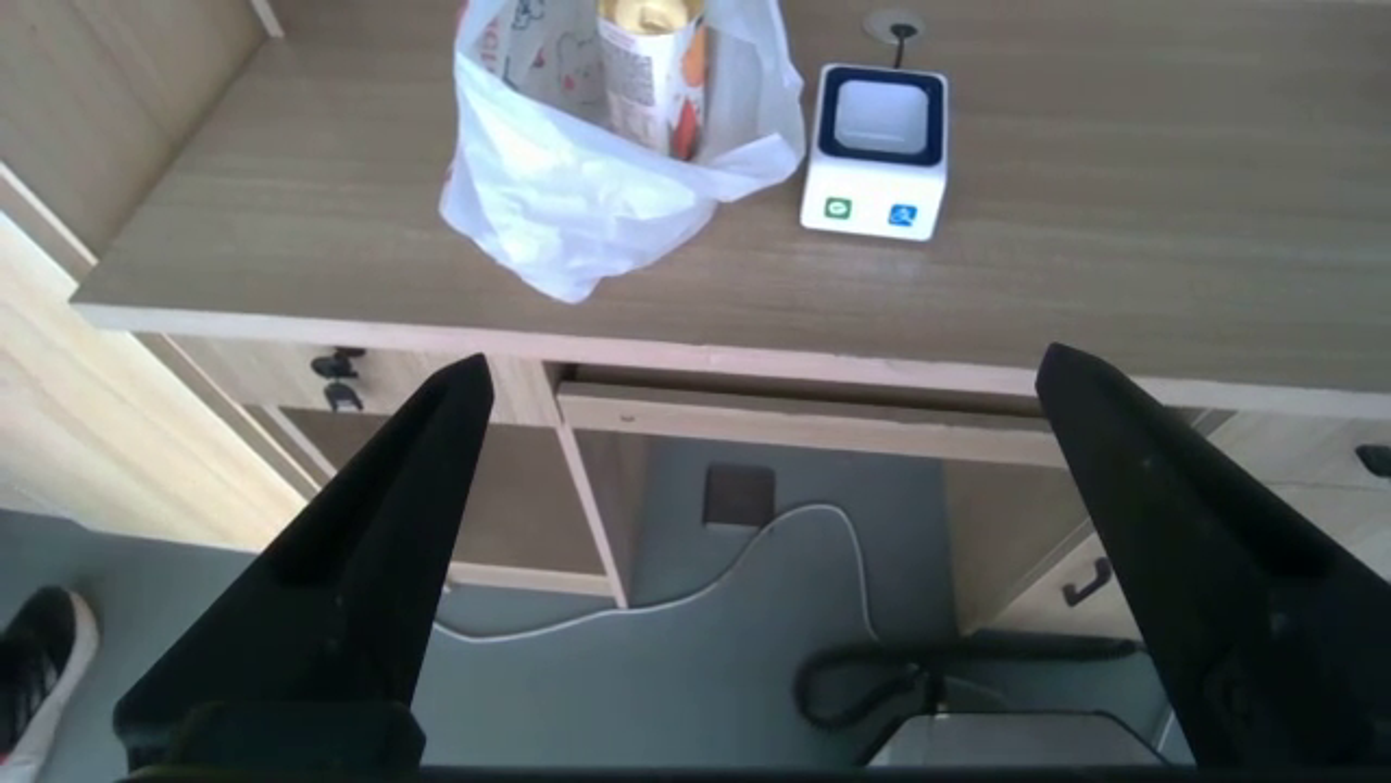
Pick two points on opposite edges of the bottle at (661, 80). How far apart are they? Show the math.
Actual size ~ 6.6 cm
Edge pixels: (605, 80), (705, 80)
Size in the image = 705 - 605 = 100 px
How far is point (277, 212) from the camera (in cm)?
51.1
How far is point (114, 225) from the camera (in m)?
0.52
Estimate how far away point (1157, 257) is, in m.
0.49
